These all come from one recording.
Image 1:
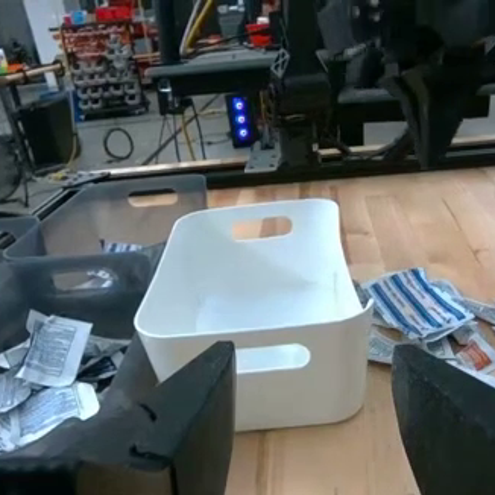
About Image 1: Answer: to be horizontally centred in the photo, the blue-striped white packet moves left.
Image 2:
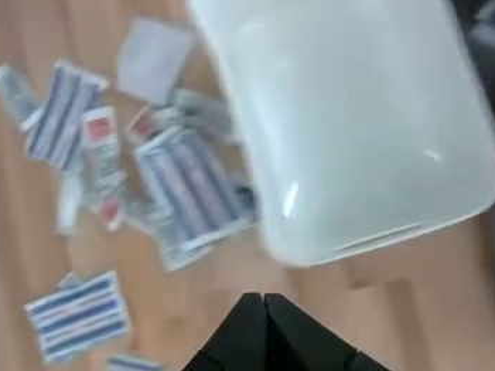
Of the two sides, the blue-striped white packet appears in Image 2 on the left.
